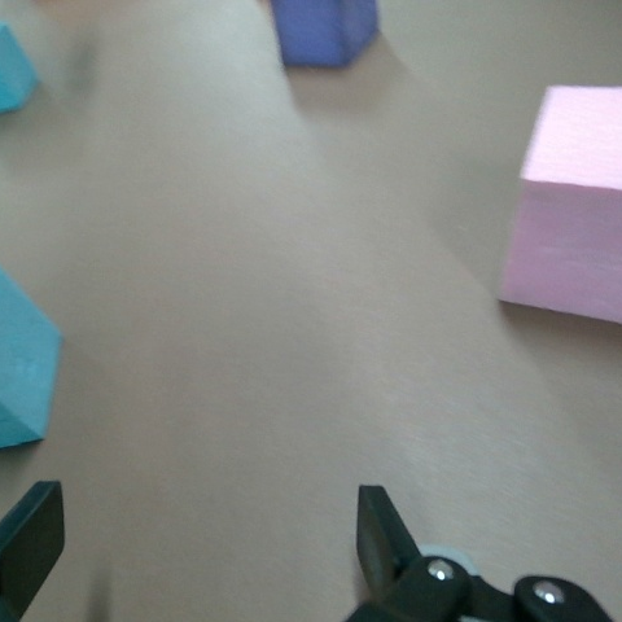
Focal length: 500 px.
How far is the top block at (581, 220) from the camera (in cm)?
19.4
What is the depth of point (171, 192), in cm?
33.4
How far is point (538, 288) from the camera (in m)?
0.203
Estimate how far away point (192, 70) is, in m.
0.444
